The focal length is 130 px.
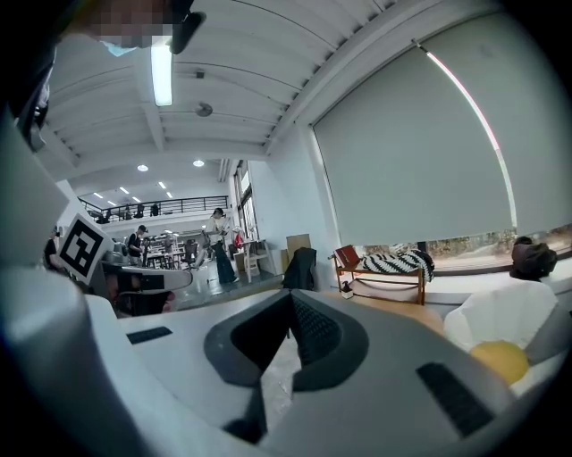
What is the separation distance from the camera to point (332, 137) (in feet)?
5.08

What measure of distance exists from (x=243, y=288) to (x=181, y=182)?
4.98m

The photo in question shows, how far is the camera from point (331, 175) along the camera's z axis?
167.3 cm

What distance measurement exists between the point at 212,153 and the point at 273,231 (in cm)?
192.3

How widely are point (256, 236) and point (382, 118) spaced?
3742 mm

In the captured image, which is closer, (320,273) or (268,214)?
(320,273)

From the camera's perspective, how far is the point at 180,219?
4367mm

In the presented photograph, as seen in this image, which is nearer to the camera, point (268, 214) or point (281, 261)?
point (281, 261)

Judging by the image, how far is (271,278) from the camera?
2379 mm

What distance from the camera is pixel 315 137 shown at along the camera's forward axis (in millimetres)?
1782

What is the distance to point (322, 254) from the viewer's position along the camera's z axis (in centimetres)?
171.4

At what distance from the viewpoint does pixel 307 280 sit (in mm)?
1261

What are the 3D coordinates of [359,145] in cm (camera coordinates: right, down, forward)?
(76.1, -86.6, 126.3)

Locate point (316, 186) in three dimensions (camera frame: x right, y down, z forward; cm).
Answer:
(33.6, -47.9, 165.3)

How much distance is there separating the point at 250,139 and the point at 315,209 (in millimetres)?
1918

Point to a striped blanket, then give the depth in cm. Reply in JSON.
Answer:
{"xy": [387, 266], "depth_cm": 73.7}

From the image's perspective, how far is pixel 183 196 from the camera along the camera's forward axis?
172.01 inches

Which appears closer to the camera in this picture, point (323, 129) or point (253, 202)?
point (323, 129)
